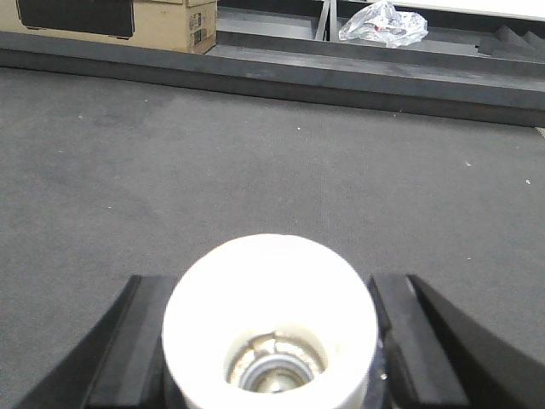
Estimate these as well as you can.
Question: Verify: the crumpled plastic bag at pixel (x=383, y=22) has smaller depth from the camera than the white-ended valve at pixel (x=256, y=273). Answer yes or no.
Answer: no

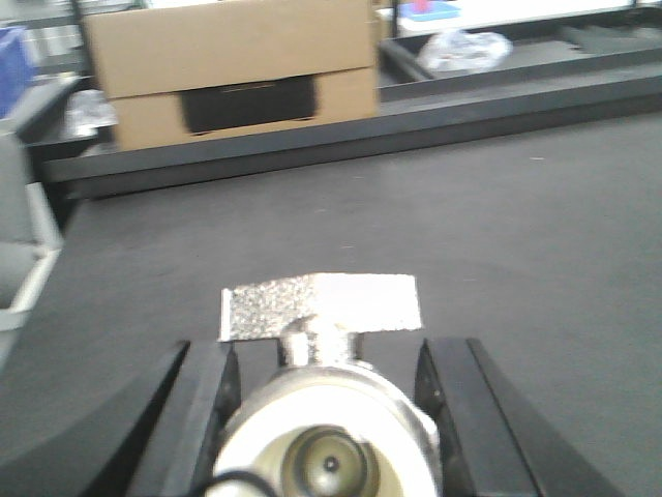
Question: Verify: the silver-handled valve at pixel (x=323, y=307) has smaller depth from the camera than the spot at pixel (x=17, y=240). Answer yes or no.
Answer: yes

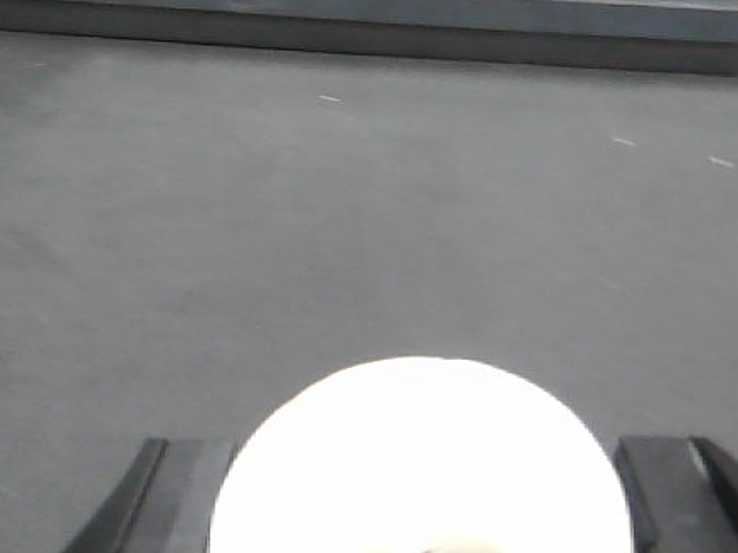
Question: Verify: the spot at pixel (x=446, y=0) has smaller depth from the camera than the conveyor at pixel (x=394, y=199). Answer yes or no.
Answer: no

